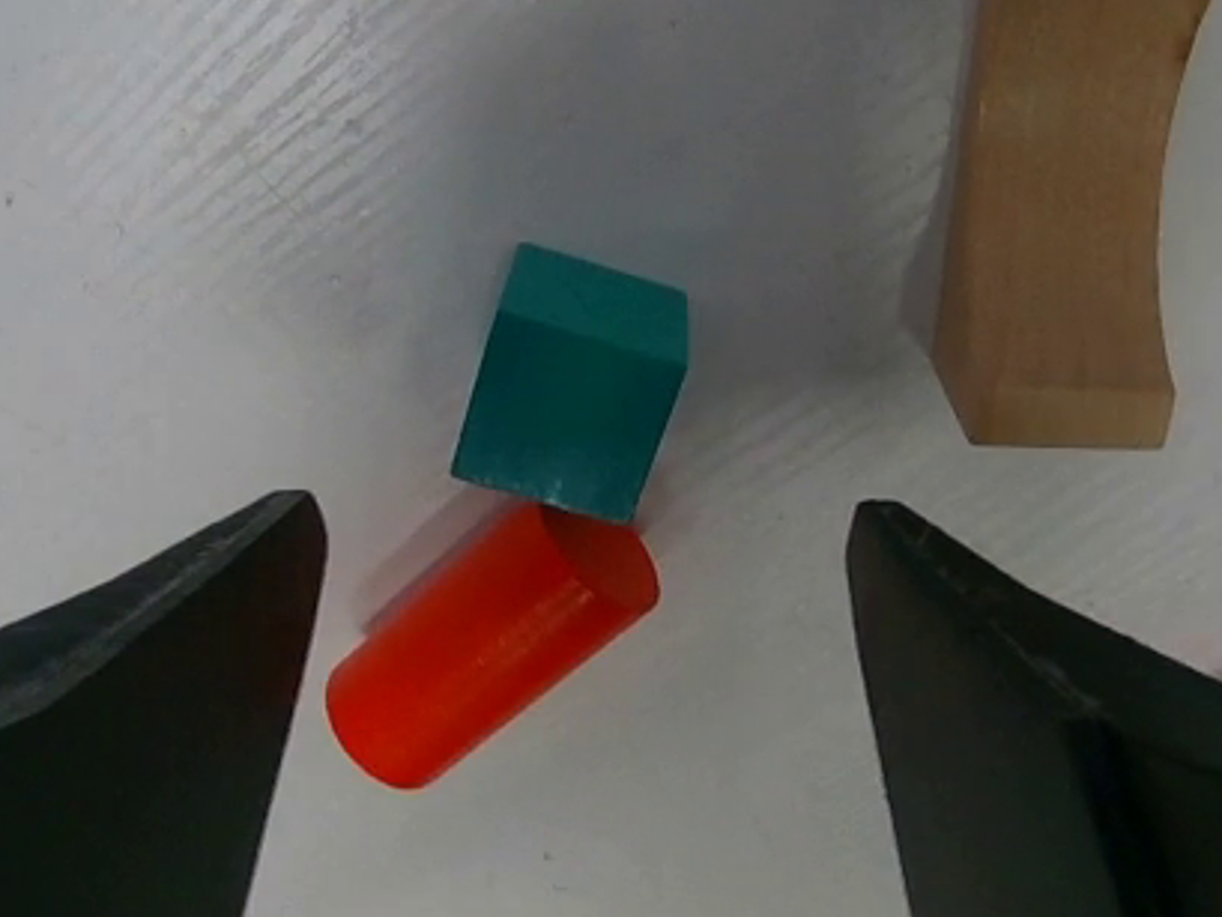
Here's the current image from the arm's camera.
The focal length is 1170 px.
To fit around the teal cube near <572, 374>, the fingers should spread 24 millimetres.
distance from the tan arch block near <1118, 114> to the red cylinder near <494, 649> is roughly 108 millimetres
